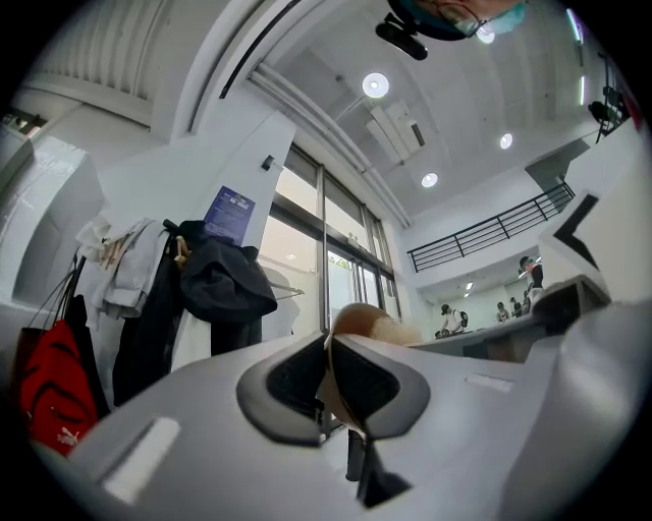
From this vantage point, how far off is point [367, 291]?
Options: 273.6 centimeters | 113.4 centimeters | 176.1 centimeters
273.6 centimeters

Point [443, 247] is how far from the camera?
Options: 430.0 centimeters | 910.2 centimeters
430.0 centimeters

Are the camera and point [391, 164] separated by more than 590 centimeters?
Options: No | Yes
No

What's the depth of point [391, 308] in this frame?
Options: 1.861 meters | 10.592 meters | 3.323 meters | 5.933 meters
3.323 meters

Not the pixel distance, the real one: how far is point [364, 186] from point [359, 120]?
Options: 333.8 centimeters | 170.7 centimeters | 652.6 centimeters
170.7 centimeters

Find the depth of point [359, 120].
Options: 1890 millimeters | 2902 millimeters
2902 millimeters

